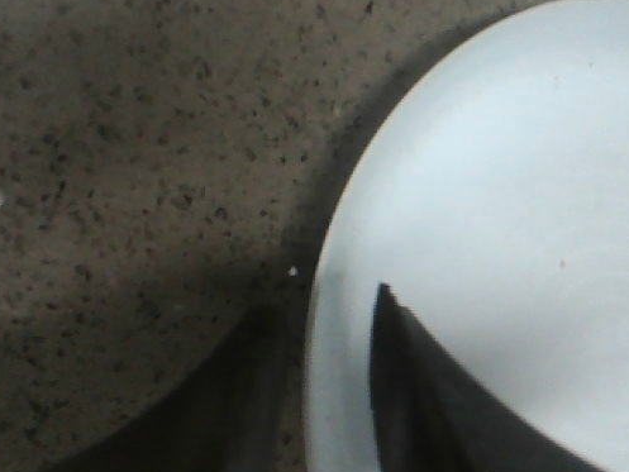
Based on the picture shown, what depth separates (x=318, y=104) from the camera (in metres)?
0.150

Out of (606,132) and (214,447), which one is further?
(606,132)

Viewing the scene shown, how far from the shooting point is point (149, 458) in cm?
7.2

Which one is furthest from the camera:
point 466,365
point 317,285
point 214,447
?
point 466,365

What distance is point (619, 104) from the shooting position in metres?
0.166

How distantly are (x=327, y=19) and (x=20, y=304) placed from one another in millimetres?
95

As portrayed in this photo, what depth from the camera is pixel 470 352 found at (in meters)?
0.154

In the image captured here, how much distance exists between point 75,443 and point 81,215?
47 mm

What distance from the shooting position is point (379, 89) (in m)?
0.154

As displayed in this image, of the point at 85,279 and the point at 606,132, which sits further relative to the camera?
the point at 606,132

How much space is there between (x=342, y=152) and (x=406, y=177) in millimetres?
17

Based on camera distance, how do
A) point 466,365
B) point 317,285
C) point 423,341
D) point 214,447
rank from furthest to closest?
point 466,365
point 317,285
point 423,341
point 214,447

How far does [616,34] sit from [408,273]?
0.081m

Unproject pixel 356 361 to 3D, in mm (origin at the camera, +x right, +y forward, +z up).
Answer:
(9, 142, -28)

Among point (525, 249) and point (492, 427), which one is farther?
point (525, 249)

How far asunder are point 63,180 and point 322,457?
0.261ft

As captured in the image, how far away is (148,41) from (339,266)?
0.067m

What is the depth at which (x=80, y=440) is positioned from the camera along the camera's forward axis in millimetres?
132

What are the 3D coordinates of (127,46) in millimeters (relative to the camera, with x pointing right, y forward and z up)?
(-42, 139, 43)

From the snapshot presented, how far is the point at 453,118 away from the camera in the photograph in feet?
0.491

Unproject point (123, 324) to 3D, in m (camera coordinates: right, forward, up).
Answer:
(-0.041, 0.135, -0.019)

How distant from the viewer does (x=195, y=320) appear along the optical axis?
140mm

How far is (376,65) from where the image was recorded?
0.506 feet
